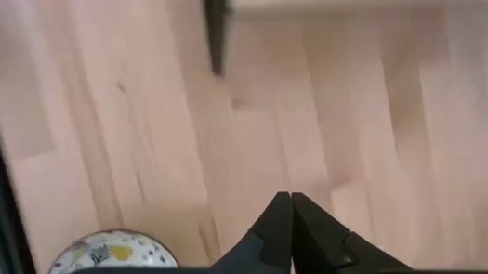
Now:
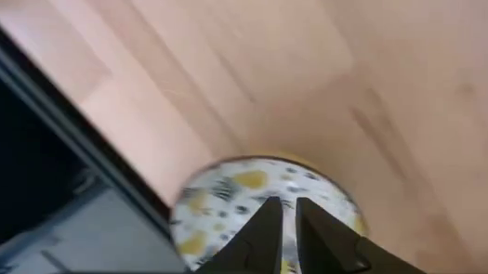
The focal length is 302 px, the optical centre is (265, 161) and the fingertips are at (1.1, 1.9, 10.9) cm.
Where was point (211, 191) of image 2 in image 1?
[89, 252]
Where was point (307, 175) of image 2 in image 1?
[160, 258]
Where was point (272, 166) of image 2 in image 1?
[139, 246]
